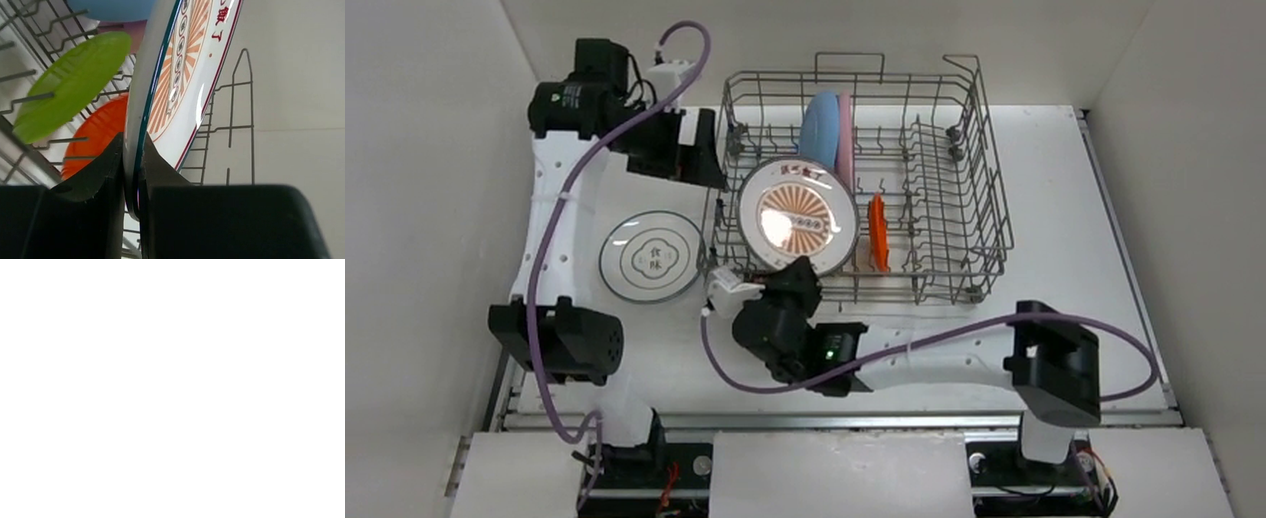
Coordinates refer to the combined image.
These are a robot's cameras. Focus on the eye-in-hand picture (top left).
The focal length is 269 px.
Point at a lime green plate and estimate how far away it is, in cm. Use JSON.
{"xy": [74, 86], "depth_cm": 22.7}
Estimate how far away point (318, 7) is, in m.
0.550
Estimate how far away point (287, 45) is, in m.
0.627
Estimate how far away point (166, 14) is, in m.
0.090
